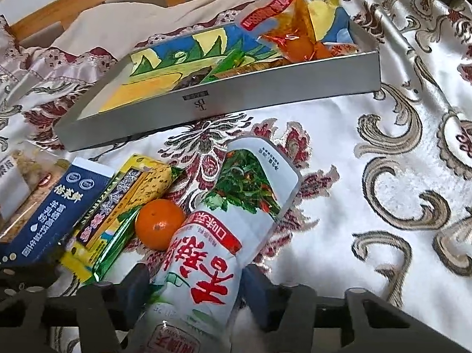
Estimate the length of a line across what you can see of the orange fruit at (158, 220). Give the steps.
Actual size ≈ 3.3 cm
Edges: (144, 244), (170, 201)
Apparent size = √((170 − 144)² + (244 − 201)²) = 50 px
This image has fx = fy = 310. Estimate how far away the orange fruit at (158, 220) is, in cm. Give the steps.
Distance = focal length × actual size / apparent size = 310 × 3.3 / 50 = 20.5 cm
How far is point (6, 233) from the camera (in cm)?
22.4
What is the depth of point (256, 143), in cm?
16.7
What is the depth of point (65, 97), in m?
0.424
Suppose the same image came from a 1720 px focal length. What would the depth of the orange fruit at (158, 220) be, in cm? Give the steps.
Distance = focal length × actual size / apparent size = 1720 × 3.3 / 50 = 113.5 cm
